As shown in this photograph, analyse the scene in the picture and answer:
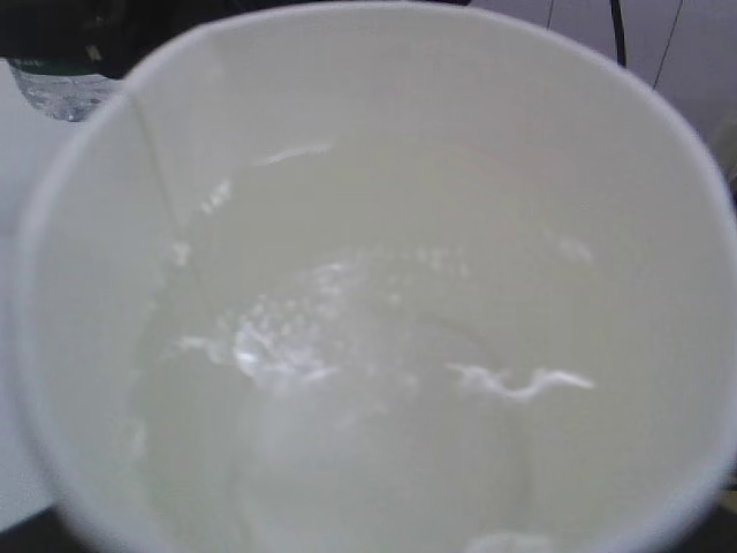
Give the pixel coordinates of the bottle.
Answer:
[57,92]

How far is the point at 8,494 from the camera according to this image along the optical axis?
215 mm

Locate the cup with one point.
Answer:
(380,104)
